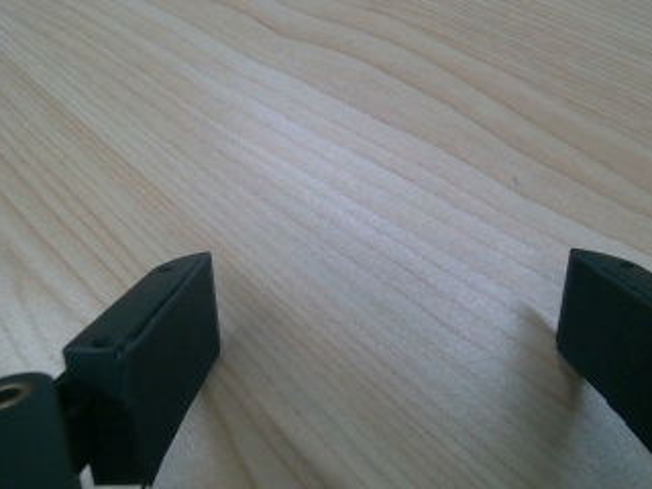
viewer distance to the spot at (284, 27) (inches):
6.2
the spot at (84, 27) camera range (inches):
6.4
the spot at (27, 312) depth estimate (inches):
4.3
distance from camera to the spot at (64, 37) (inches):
6.3
